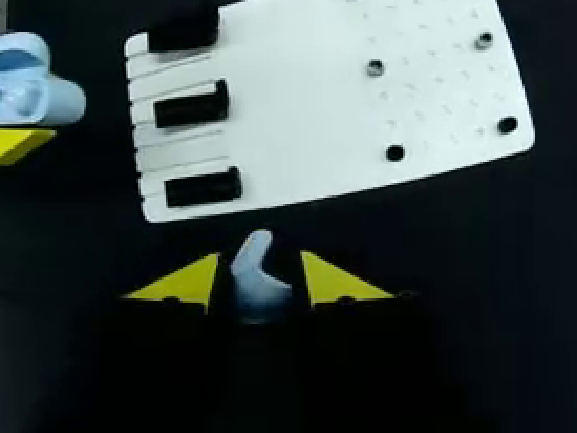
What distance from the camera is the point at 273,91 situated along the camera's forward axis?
1.021ft

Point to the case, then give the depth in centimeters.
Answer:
(24, 83), 17.1 centimeters

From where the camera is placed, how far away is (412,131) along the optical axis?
29.1 cm

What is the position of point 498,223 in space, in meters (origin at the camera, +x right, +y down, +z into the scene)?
(0.145, 0.012, 0.287)

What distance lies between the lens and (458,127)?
0.928ft

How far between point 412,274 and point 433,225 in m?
0.037

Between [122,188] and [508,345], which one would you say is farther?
[122,188]

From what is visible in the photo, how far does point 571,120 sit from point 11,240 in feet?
1.656

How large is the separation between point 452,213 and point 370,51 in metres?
0.127

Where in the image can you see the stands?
(191, 108)

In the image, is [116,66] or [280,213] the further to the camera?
[116,66]

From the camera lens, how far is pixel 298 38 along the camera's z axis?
30.4 centimetres

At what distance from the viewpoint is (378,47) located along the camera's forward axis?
0.290 metres

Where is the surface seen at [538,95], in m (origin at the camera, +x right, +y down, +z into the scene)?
(0.178, -0.075, 0.271)

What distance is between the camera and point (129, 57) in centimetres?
34.2

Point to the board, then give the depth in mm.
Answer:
[343, 83], 299 mm

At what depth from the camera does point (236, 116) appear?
32.0cm

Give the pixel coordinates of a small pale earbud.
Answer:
(254, 274)

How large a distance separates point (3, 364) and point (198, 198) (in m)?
0.337

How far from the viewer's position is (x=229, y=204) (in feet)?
1.074
